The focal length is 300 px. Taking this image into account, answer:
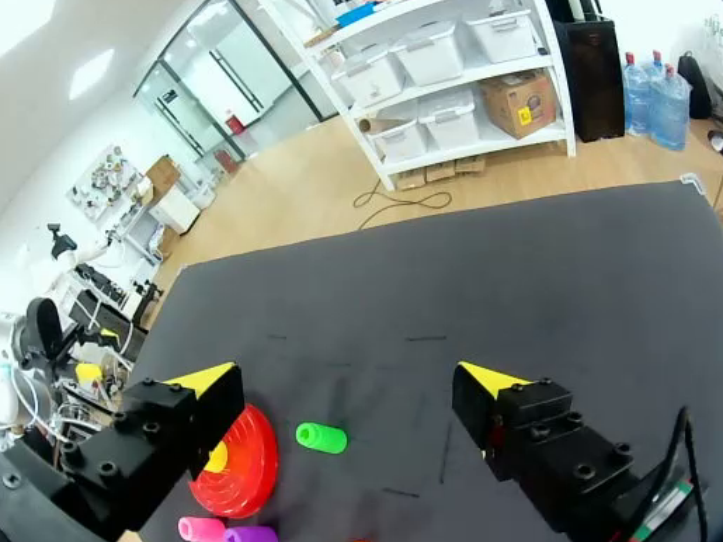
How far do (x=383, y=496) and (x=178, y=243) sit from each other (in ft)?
13.742

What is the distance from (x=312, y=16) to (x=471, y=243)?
1.644 meters

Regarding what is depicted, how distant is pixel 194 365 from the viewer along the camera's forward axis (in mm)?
481

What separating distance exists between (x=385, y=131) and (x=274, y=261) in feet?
3.798

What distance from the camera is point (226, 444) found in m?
0.305

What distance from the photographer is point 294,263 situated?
0.506 m

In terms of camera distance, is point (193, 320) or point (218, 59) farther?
point (218, 59)

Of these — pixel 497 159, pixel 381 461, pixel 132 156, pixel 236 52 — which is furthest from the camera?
pixel 132 156

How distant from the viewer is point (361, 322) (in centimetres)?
36.1

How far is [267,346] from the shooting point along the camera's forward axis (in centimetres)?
41.6

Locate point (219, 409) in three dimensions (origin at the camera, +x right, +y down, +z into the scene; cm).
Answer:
(-5.2, 5.2, 9.3)

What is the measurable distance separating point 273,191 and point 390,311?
264.6 cm

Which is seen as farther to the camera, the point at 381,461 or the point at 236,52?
the point at 236,52

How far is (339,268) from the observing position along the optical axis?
0.441 meters

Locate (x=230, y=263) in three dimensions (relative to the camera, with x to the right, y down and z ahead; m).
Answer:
(-0.299, -0.017, 0.637)

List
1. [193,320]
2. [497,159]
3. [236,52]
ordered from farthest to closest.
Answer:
1. [236,52]
2. [497,159]
3. [193,320]

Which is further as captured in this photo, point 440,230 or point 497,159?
point 497,159

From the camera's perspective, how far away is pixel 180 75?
2822 millimetres

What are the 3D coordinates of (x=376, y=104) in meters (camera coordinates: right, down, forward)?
(0.074, -0.783, 1.243)

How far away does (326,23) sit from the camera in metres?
1.237

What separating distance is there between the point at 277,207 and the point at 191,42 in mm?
2683

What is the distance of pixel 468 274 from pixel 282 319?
0.272 meters

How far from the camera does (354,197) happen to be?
6.301ft
